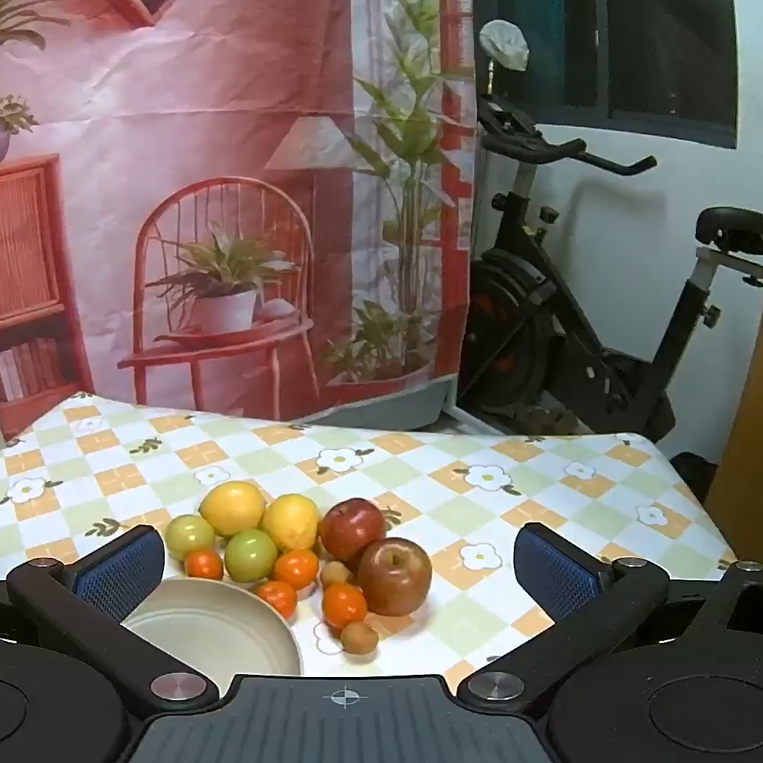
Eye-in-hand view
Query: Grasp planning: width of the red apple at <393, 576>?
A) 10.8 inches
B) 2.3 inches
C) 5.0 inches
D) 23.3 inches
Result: B
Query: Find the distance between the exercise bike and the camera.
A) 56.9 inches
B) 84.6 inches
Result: A
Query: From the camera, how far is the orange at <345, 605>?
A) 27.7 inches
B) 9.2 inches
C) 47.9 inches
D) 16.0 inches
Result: D
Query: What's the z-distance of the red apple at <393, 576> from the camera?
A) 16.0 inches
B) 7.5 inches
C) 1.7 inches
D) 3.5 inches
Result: A
